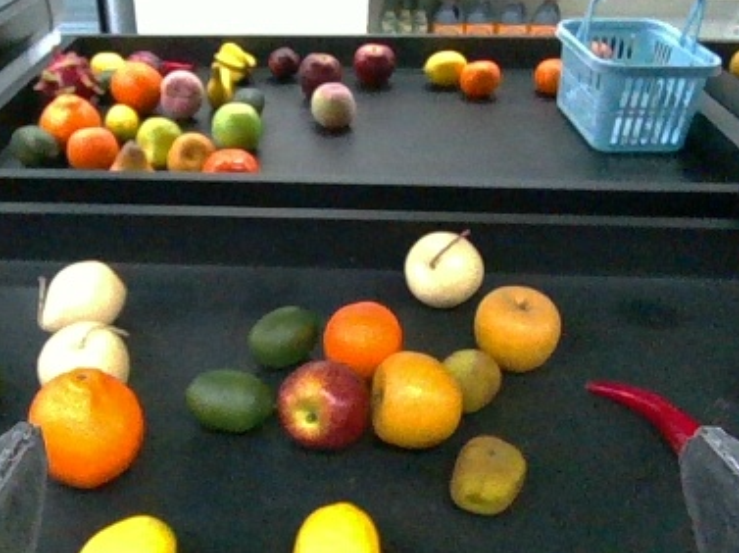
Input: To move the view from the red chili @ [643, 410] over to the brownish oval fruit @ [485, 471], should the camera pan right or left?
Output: left
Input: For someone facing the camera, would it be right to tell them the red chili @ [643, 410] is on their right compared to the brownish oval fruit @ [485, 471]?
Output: no
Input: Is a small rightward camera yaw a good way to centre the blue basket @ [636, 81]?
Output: yes
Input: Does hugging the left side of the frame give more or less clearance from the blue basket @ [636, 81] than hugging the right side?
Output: more
